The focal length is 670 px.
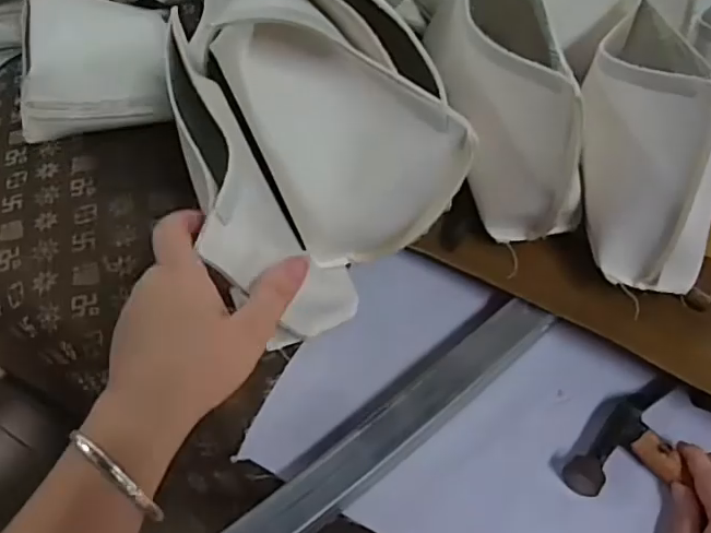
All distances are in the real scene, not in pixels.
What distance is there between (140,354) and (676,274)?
1.178 feet

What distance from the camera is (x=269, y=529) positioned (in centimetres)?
37.1

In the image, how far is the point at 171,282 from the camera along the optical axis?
328 millimetres

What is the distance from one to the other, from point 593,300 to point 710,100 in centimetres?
18.5

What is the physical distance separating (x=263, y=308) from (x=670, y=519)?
316 millimetres

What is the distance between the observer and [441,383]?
1.455 feet

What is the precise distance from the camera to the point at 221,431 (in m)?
0.455

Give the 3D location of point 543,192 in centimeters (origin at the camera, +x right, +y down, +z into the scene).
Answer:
(12.7, -5.3, 44.0)

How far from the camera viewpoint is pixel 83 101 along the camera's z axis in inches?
20.21

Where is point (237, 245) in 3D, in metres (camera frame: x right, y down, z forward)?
(-0.065, -0.012, 0.373)

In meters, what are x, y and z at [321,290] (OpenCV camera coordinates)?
(-0.023, 0.017, 0.465)

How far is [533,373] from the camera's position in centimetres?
47.3

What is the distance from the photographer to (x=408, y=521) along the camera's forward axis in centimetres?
41.3

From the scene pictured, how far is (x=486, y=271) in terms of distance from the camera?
49.9 cm

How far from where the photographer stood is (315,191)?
42.5 cm
